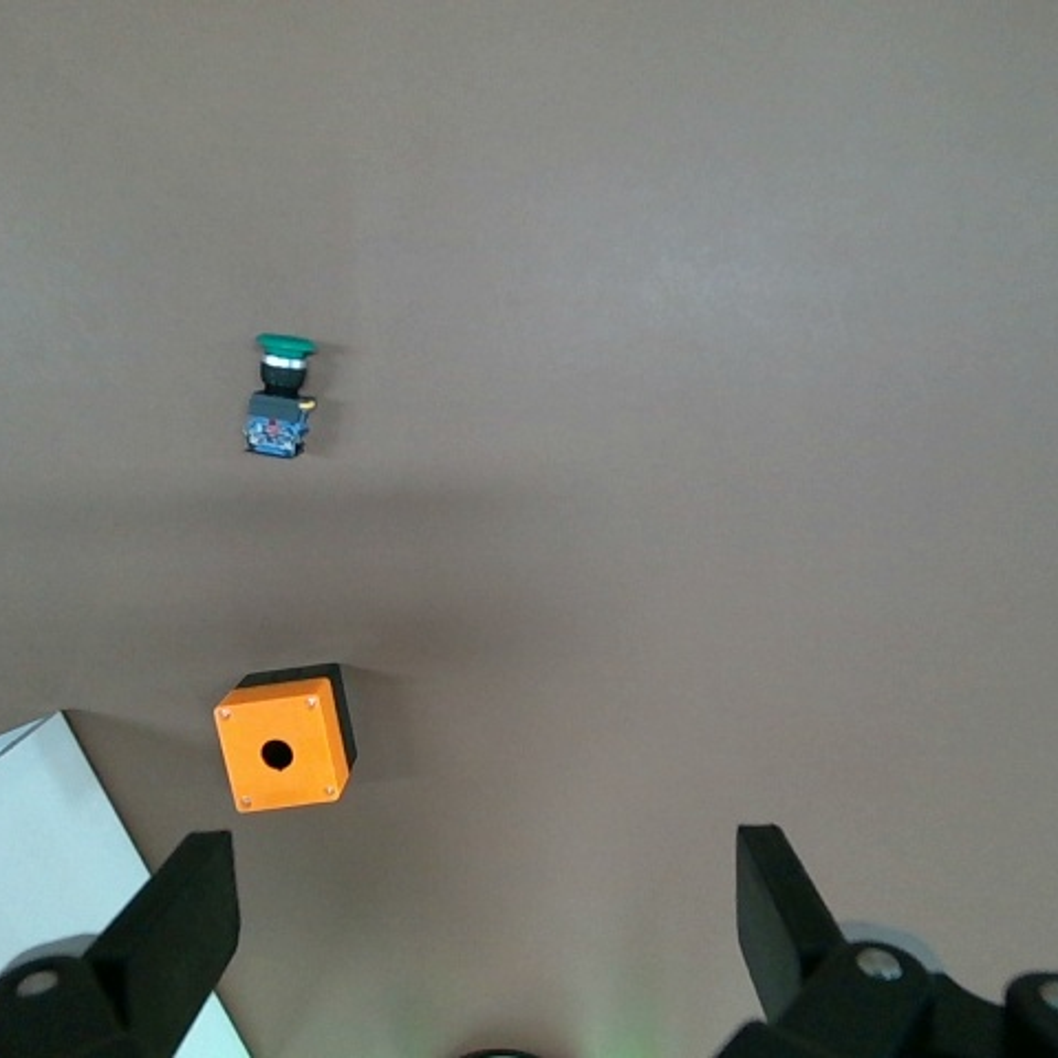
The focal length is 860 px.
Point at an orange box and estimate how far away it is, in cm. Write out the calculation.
Position in the image: (285, 721)
Edge pixels: (274, 670), (297, 805)
Apparent size = sqrt((297 - 274)^2 + (805 - 670)^2) = 137 px
Actual size: about 9.6 cm
Depth = focal length * actual size / apparent size = 860 * 9.6 / 137 = 60.3 cm
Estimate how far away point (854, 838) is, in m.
0.65
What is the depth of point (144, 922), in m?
0.12
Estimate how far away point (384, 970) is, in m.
0.68
